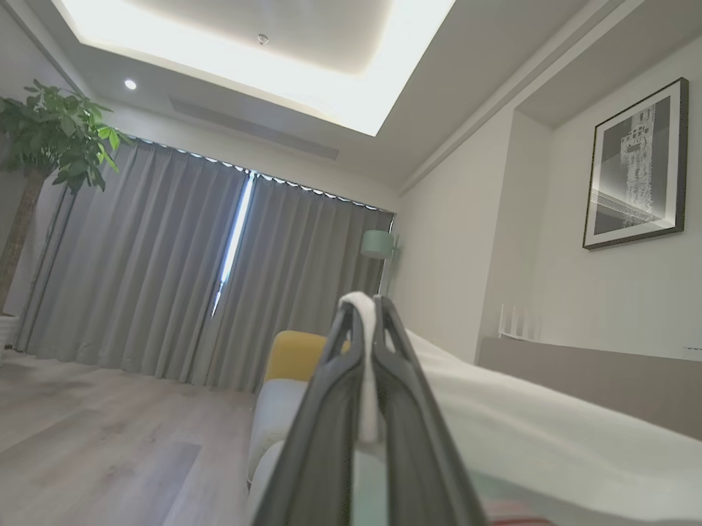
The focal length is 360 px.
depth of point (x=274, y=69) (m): 2.6
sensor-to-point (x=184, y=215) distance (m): 3.3
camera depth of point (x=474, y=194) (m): 2.1
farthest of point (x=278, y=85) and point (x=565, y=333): point (x=278, y=85)
